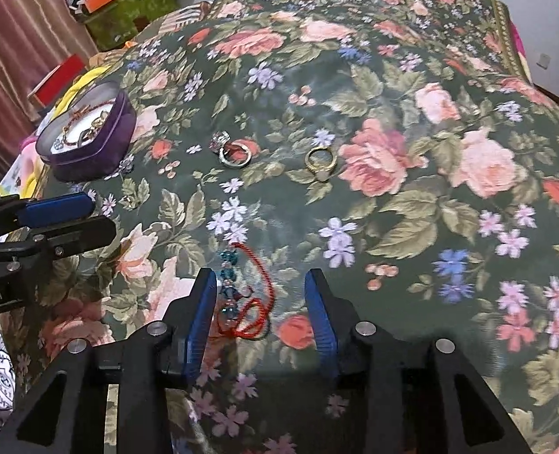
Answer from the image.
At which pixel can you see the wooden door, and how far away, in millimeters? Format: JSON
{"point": null, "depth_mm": null}
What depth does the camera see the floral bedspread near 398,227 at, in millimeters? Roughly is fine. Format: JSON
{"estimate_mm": 128}
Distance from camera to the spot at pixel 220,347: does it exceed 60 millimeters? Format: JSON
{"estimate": true}
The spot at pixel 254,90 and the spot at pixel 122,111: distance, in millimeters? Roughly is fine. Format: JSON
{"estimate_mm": 111}
